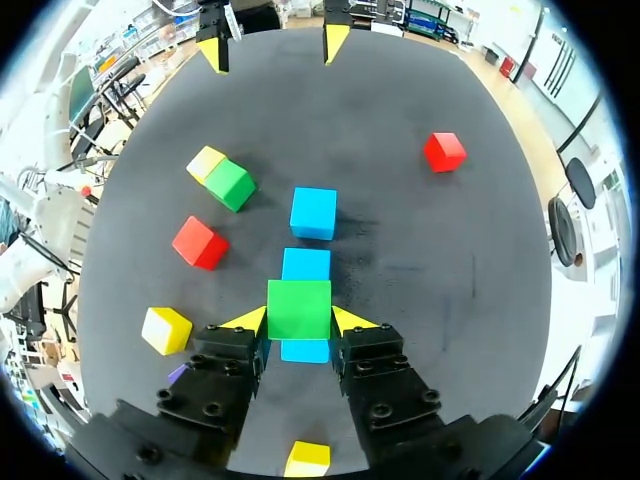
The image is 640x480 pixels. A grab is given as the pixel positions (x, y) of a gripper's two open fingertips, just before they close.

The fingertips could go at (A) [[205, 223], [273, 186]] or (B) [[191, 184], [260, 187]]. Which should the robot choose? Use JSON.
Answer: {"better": "B", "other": "slips"}

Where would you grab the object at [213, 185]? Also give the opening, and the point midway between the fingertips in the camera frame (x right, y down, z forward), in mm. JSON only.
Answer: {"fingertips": [[204, 202], [242, 162]], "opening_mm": 53, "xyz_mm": [-78, -47, 184]}

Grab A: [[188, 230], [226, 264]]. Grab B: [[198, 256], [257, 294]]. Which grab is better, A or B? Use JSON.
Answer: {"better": "A", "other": "finger_hits_object"}

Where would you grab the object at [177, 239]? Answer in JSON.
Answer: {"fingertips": [[183, 222], [232, 279]]}

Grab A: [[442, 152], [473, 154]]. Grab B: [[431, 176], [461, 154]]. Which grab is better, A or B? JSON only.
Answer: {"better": "B", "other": "finger_hits_object"}

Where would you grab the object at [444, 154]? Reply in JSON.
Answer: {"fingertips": [[421, 162], [464, 161]]}

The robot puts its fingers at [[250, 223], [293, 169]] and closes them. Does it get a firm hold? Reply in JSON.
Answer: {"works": false, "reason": "misses"}

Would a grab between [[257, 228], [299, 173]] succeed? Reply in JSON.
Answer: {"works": false, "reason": "misses"}

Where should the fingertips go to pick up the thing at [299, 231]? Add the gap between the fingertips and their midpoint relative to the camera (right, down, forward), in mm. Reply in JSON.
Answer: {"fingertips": [[282, 216], [348, 222]], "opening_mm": 53, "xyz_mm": [7, -10, 165]}

